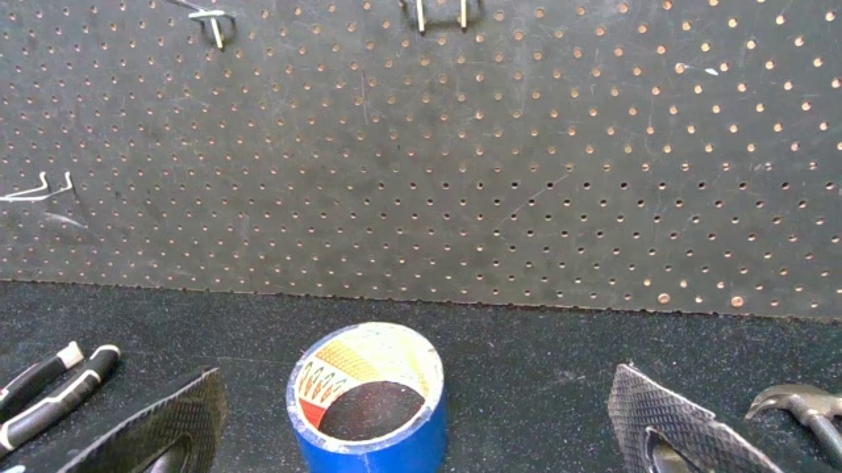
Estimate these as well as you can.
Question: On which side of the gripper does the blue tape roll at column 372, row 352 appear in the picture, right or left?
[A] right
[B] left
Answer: B

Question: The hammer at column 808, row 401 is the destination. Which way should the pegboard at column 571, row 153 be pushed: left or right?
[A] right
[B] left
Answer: A

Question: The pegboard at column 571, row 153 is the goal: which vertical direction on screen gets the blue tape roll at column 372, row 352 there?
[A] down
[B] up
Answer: B

